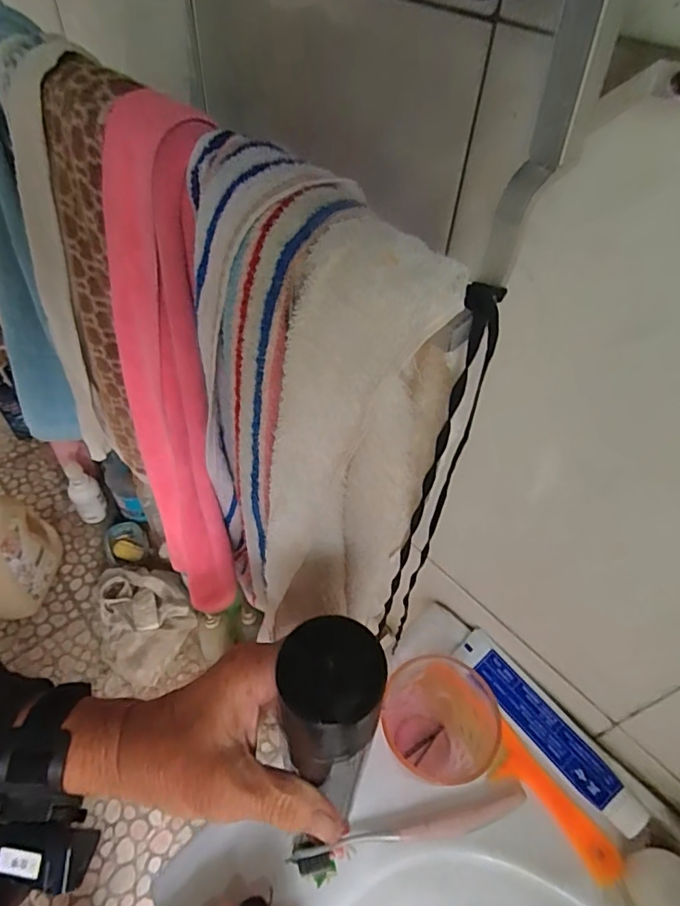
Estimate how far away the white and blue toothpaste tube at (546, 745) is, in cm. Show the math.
Edge pixels: (463, 641), (641, 832)
Real size parallel to the image plane ≈ 22.3 cm
Apparent size = sqrt((641 - 463)^2 + (832 - 641)^2) = 261 px
Focal length ≈ 530 px
Distance from the camera = focal length * real size / apparent size = 530 * 22.3 / 261 = 45.3 cm
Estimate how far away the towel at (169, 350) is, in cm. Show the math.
Edge pixels: (162, 94), (193, 605)
Real size parallel to the image plane ≈ 37.6 cm
Apparent size = sqrt((193 - 162)^2 + (605 - 94)^2) = 512 px
Distance from the camera = focal length * real size / apparent size = 530 * 37.6 / 512 = 38.9 cm
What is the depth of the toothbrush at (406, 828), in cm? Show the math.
Edge pixels: (287, 861), (526, 794)
Real size parallel to the image plane ≈ 18.7 cm
Apparent size = sqrt((526 - 287)^2 + (861 - 794)^2) = 248 px
Distance from the camera = focal length * real size / apparent size = 530 * 18.7 / 248 = 40.0 cm
